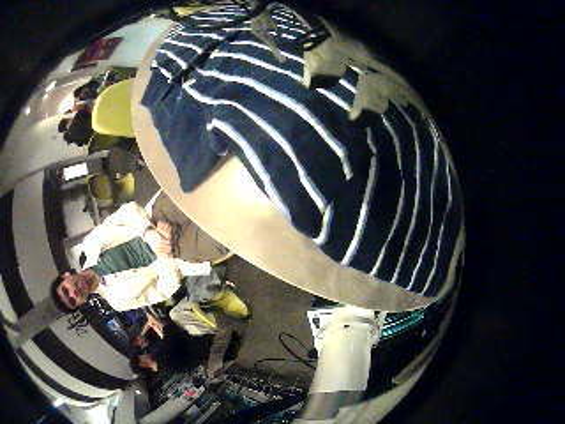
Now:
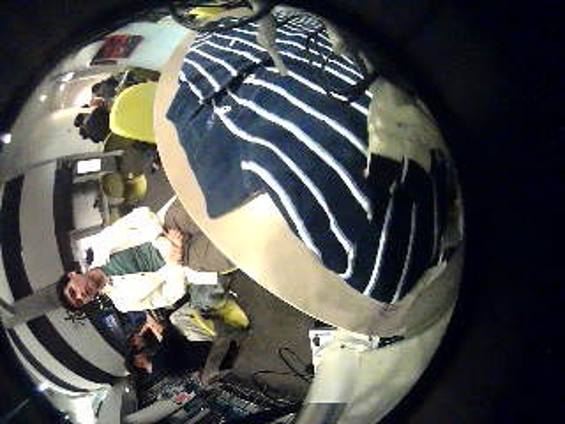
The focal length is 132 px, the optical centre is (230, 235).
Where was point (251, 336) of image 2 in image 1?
[251, 325]
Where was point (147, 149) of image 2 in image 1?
[132, 145]
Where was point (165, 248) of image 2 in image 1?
[154, 241]
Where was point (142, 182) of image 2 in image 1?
[129, 181]
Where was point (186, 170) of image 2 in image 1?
[160, 150]
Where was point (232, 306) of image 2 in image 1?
[230, 296]
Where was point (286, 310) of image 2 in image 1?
[285, 296]
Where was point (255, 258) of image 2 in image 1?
[231, 228]
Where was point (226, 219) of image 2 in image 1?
[200, 191]
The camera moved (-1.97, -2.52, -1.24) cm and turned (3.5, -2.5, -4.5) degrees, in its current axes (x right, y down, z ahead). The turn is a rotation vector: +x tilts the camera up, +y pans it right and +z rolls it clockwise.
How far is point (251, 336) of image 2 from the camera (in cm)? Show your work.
Same point in image 1: (251, 325)
Lens distortion: too large to triangulate
Estimated depth: about 133.7 cm
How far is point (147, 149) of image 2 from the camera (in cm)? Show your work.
Same point in image 1: (132, 145)
Lens distortion: too large to triangulate
Estimated depth: about 183.8 cm
